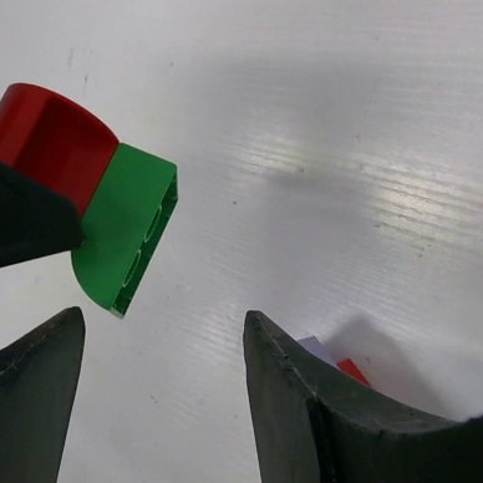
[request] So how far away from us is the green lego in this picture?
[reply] 141 millimeters
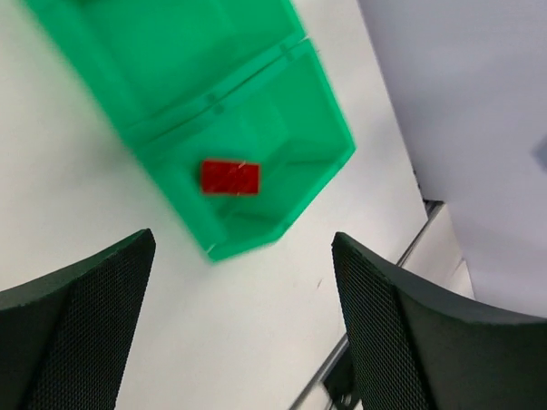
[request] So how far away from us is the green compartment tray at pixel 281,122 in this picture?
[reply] 395 millimeters
